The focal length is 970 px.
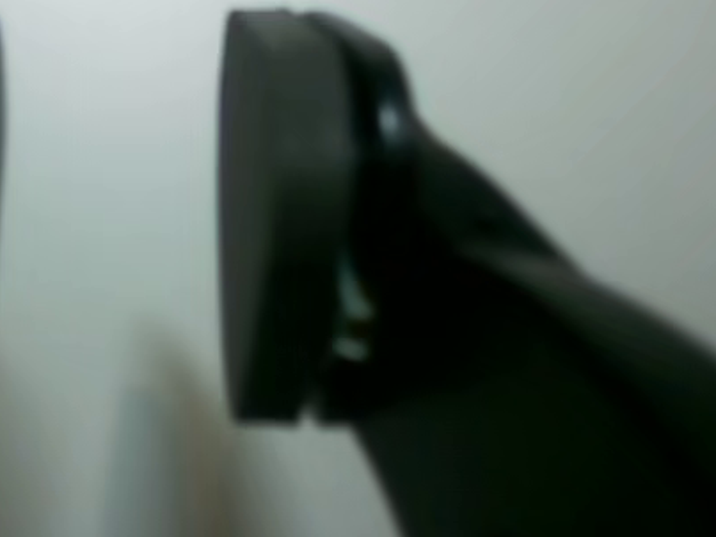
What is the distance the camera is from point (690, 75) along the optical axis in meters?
0.212

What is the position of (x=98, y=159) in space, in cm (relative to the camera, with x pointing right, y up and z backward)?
(-5.0, 2.1, -18.3)

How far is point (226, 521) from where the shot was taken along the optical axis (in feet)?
0.617

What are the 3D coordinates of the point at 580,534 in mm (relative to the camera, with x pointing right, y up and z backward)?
(14, -17, -71)

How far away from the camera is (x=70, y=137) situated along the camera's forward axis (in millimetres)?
182

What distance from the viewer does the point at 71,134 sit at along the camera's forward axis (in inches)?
7.18

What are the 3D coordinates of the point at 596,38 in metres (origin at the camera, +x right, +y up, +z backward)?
(0.047, 0.047, -0.208)

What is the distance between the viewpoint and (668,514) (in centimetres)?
6.2

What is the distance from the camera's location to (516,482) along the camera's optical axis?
0.257 feet

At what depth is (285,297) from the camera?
9.1 cm

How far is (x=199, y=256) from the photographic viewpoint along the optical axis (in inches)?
7.39

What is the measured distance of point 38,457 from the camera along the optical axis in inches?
7.09
